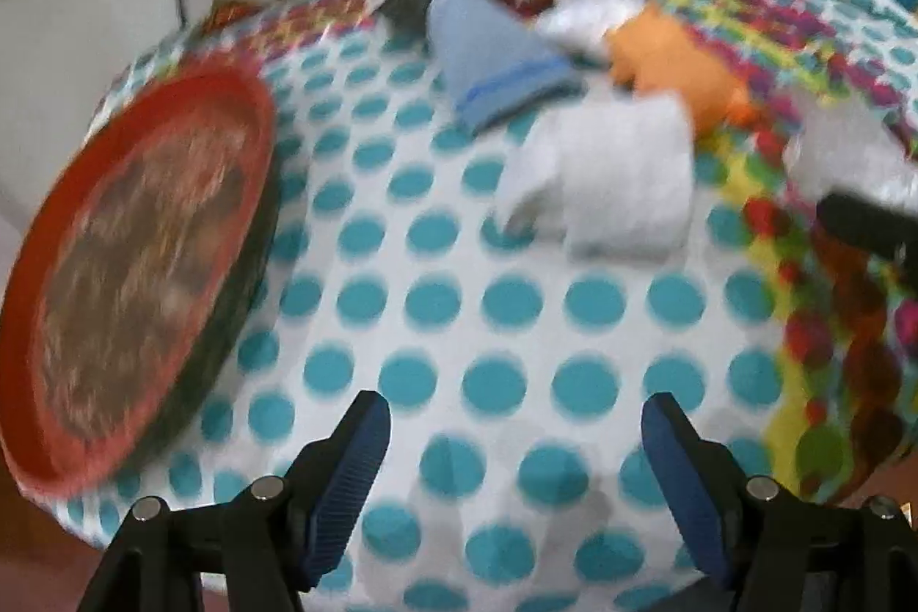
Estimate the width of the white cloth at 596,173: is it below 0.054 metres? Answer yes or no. no
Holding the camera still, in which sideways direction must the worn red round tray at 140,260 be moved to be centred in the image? right
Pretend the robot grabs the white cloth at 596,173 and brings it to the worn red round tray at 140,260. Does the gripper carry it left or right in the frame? left
